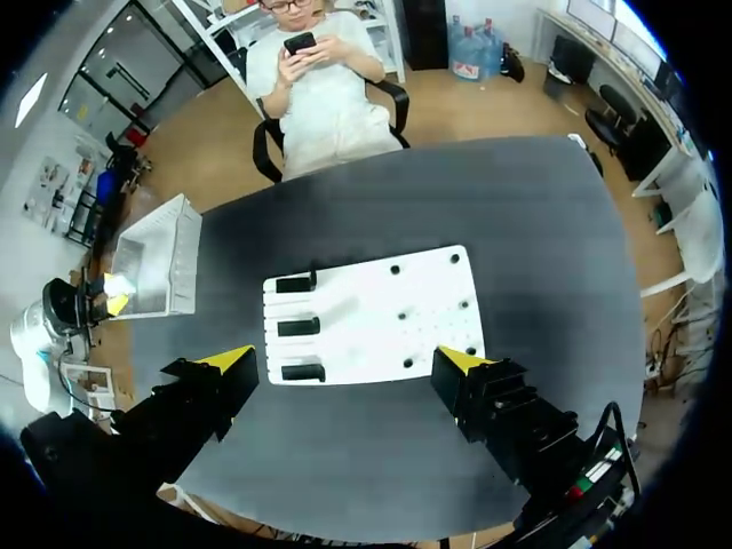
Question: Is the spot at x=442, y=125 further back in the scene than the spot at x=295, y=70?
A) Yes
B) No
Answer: A)

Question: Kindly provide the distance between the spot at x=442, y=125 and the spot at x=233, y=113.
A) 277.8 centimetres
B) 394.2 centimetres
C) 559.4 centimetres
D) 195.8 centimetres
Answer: D)

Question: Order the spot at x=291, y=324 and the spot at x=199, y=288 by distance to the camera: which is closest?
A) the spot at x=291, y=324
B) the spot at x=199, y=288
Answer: A)

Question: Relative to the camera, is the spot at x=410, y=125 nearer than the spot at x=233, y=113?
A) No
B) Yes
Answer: B)

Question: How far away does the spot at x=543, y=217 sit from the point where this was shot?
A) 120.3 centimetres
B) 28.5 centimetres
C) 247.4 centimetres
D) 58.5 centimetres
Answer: B)

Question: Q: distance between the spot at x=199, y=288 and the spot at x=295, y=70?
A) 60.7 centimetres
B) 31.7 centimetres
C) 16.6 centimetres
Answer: A)

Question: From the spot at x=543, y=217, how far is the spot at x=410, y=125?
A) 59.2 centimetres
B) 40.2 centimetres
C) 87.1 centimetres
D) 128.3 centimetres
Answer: D)

